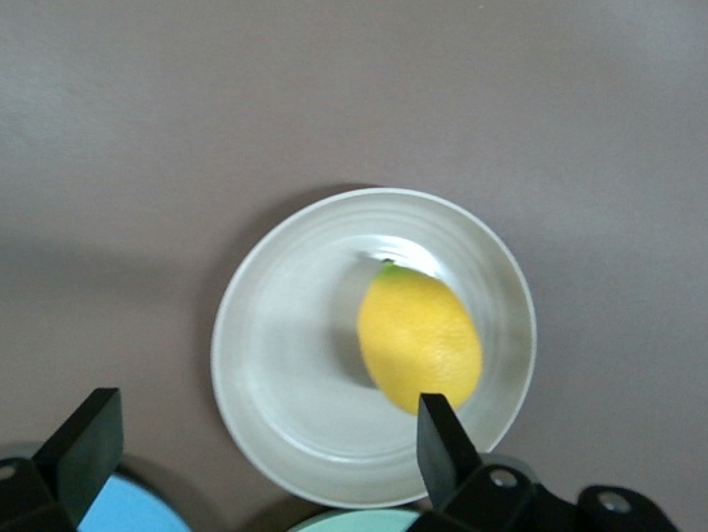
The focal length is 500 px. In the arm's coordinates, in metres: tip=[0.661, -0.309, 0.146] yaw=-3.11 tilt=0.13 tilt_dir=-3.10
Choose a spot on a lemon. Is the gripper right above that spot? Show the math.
Lemon: pixel (420, 347)
Where the gripper would land: (254, 312)
Gap right in the image ≈ 0.084 m
Gap up in the image ≈ -0.011 m
Image right, in the arm's axes = (cos(yaw), sin(yaw)) = (cos(-3.11), sin(-3.11)) = (-1.000, -0.032)
Image up, in the arm's axes = (-sin(yaw), cos(yaw)) = (0.032, -1.000)
Move = gap right × image right + gap up × image up = 0.084 × (-1.000, -0.032) + (-0.011) × (0.032, -1.000) = (-0.084, 0.008) m
New position = tip + move = (0.661, -0.309) + (-0.084, 0.008) = (0.577, -0.301) m
Distance to move = √((-0.084)² + 0.008²) = 0.084 m
Lined up (within 0.02 m)? 0.084 ≥ 0.02, so no
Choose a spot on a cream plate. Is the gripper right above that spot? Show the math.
Cream plate: pixel (305, 414)
Where the gripper would land: (254, 312)
Gap right in the image ≈ 0.030 m
Gap up in the image ≈ -0.068 m
Image right, in the arm's axes = (cos(yaw), sin(yaw)) = (cos(-3.11), sin(-3.11)) = (-1.000, -0.032)
Image up, in the arm's axes = (-sin(yaw), cos(yaw)) = (0.032, -1.000)
Move = gap right × image right + gap up × image up = 0.030 × (-1.000, -0.032) + (-0.068) × (0.032, -1.000) = (-0.032, 0.067) m
New position = tip + move = (0.661, -0.309) + (-0.032, 0.067) = (0.629, -0.242) m
Distance to move = √((-0.032)² + 0.067²) = 0.074 m
Lined up (within 0.02 m)? 0.074 ≥ 0.02, so no
